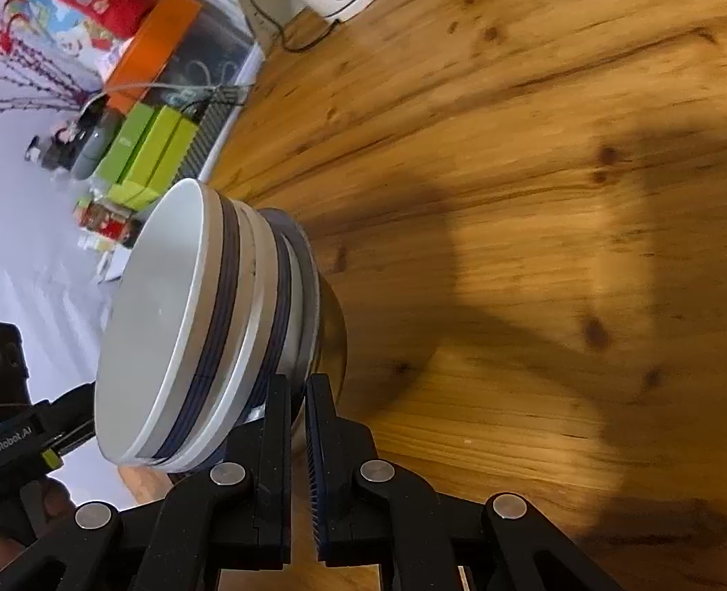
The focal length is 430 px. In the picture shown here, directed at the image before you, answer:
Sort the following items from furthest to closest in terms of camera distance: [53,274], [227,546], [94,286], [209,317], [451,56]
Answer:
[94,286] > [53,274] > [451,56] > [209,317] > [227,546]

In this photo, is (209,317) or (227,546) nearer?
(227,546)

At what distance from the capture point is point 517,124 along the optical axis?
0.677 ft

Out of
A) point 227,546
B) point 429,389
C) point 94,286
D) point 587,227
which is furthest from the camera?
point 94,286

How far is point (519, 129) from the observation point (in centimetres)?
20.5

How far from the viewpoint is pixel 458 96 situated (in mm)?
248

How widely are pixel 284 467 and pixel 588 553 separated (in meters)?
0.115

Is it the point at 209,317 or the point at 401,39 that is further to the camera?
the point at 401,39

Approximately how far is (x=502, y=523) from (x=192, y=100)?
79.6cm

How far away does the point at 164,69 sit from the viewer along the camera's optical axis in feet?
2.103

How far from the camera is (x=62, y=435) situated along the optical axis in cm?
16.0

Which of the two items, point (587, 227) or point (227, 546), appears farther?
point (587, 227)

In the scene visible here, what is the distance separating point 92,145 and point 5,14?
1.402 feet

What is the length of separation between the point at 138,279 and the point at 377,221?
0.481 ft

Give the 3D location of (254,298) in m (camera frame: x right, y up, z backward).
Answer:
(-0.032, -0.001, -0.125)

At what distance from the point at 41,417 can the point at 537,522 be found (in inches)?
7.83

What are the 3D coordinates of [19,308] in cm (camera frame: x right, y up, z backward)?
(-99.3, -5.2, -94.9)

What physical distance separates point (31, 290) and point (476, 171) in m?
1.274

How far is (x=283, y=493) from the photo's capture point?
7.6cm

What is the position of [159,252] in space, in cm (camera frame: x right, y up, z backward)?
(-9.1, 1.9, -17.6)

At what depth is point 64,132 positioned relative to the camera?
2.017 ft

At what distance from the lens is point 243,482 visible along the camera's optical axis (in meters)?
0.074

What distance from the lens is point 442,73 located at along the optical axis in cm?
26.8
